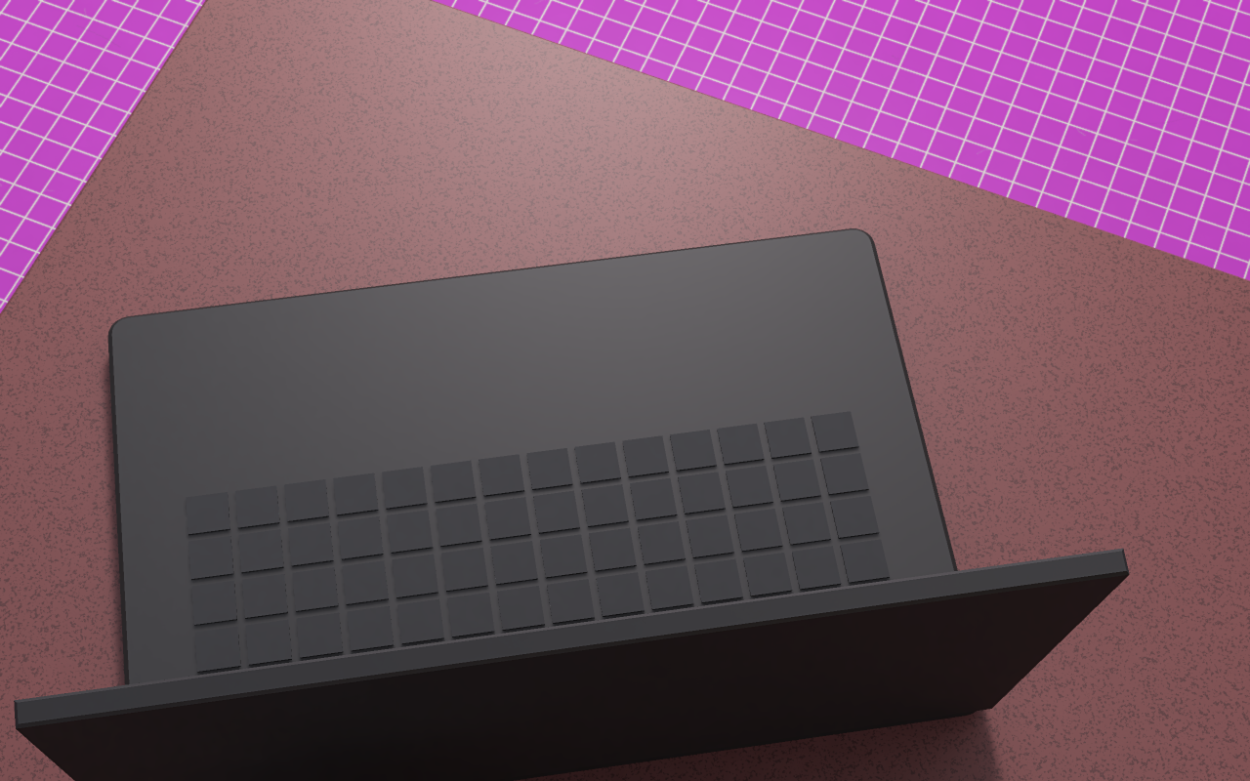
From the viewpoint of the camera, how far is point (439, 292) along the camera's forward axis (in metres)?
0.894

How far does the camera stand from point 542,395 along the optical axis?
872 mm

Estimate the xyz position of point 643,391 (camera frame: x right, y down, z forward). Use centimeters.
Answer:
(0.7, 0.1, 87.3)

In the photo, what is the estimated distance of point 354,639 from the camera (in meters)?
0.817

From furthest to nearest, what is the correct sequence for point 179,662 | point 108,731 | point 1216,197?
1. point 1216,197
2. point 179,662
3. point 108,731

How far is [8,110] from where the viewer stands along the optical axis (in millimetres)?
1775

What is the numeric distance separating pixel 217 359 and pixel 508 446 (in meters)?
0.124

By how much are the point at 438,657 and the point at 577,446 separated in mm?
255

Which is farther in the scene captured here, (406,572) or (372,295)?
(372,295)

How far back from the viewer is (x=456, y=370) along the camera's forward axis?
34.51 inches

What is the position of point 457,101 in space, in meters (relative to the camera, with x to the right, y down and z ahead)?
(-0.073, -0.127, 0.957)

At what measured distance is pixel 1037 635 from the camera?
2.279ft

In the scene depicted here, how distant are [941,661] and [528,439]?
0.217 metres

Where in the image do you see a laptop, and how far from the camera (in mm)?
(538, 517), 844 mm

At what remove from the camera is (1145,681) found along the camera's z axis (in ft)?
2.721

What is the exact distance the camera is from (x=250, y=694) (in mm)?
607

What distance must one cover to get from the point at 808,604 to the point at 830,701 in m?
0.136

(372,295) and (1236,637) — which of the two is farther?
(372,295)
